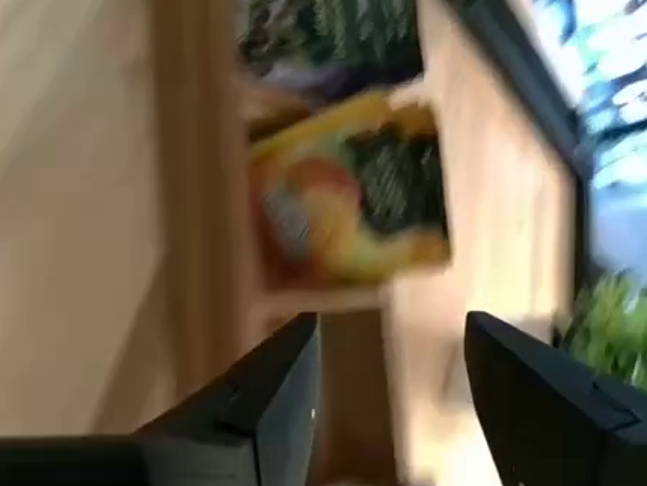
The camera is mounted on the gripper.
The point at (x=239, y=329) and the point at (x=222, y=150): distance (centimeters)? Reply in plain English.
In the real scene, the point at (x=239, y=329) and the point at (x=222, y=150) are separated by 6.2 centimetres, point to point.
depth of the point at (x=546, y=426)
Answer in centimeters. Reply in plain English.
The point at (x=546, y=426) has a depth from the camera of 6.9 centimetres.
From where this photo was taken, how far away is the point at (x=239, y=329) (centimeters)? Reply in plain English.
Measured from the camera, the point at (x=239, y=329) is 16.7 centimetres away.
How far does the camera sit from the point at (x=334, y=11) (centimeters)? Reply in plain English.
Seen from the camera, the point at (x=334, y=11) lies at a depth of 19.4 centimetres.
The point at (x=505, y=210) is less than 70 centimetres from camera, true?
Yes
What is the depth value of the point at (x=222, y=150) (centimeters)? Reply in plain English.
The camera sees the point at (x=222, y=150) at a depth of 17.2 centimetres.
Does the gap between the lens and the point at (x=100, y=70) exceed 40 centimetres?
No
